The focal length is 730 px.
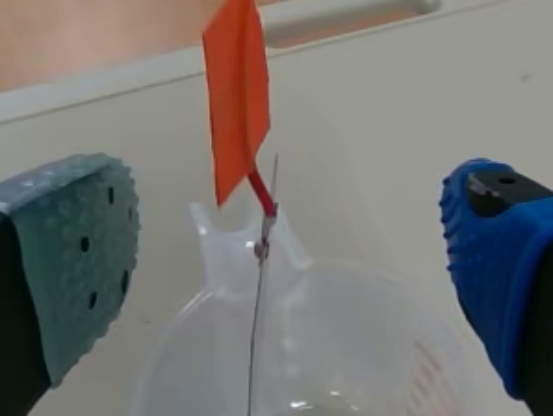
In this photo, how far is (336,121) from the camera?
1.147ft

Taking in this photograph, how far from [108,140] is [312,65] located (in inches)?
4.17

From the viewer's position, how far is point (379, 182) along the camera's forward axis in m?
0.332

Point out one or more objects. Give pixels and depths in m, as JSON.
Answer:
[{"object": "metal plate", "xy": [251, 377], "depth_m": 0.252}]

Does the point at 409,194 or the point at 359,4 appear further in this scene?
the point at 359,4

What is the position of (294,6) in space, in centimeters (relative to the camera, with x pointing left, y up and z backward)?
(-1.0, 11.1, -39.5)

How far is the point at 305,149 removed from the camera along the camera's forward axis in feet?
1.123

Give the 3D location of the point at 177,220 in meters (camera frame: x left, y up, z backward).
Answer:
(0.043, -0.005, -0.326)

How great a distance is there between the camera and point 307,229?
1.058ft

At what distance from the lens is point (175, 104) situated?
35.6 cm

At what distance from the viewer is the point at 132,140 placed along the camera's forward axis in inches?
13.64

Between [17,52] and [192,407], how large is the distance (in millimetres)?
521

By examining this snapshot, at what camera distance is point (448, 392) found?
0.215m

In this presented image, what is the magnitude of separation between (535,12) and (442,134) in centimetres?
10.0

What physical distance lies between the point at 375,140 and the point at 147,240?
0.375 feet

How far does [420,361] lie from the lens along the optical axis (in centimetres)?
22.7

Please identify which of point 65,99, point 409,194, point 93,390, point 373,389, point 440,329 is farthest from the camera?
point 65,99

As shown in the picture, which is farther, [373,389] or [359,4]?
[359,4]
